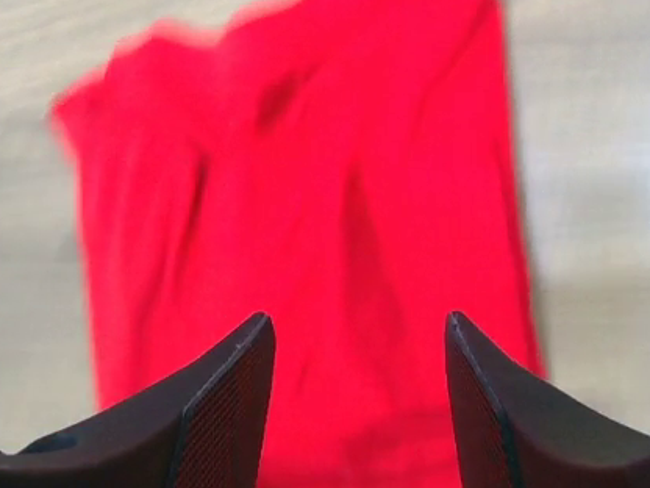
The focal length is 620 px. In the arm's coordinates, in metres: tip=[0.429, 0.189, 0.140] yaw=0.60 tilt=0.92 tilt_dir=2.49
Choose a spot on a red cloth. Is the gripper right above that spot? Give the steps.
Red cloth: pixel (302, 165)
Spot straight below the gripper: (473, 287)
Offset right in the image ≈ -0.081 m
Offset up in the image ≈ 0.057 m
Image right, in the arm's axes = (cos(yaw), sin(yaw)) = (cos(0.60), sin(0.60)) = (0.825, 0.565)
Image up, in the arm's axes = (-sin(yaw), cos(yaw)) = (-0.565, 0.825)
Move = offset right · image right + offset up · image up = -0.081 · (0.825, 0.565) + 0.057 · (-0.565, 0.825) = (-0.099, 0.001) m
New position = tip + move = (0.429, 0.189) + (-0.099, 0.001) = (0.330, 0.190) m
Distance to move = √((-0.099)² + 0.001²) = 0.099 m
Lined up (within 0.02 m)? 0.099 ≥ 0.02, so no
